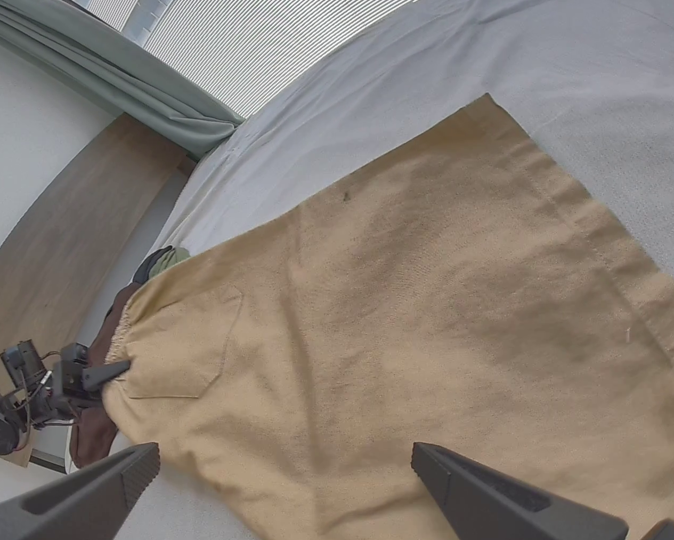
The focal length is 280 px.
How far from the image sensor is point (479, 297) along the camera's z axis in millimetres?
137

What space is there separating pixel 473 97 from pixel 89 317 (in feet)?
3.65

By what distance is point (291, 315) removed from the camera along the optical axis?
0.655ft

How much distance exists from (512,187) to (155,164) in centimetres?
138.0

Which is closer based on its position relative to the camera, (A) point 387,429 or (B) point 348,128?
(A) point 387,429

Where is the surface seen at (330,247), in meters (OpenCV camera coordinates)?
(-0.005, -0.017, 0.209)

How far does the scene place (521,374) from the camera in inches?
4.14

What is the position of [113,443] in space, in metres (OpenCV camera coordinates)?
(-0.348, 0.270, 0.290)

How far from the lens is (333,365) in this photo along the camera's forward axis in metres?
0.16

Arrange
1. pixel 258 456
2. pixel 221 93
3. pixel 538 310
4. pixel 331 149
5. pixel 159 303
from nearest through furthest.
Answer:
pixel 538 310 → pixel 258 456 → pixel 159 303 → pixel 331 149 → pixel 221 93

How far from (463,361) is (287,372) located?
0.356ft

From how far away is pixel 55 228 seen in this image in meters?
0.67

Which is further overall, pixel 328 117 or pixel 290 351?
pixel 328 117

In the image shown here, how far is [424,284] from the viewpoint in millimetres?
157

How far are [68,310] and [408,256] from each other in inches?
40.85

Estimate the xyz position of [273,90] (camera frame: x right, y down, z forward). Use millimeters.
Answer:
(-252, -804, 1112)

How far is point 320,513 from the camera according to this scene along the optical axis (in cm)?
10.8

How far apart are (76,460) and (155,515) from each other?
0.40 metres

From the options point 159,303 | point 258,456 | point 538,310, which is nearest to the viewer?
point 538,310

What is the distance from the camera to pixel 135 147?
1014mm

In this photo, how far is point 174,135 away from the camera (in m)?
1.07

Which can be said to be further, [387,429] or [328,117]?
[328,117]

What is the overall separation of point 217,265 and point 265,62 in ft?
3.73
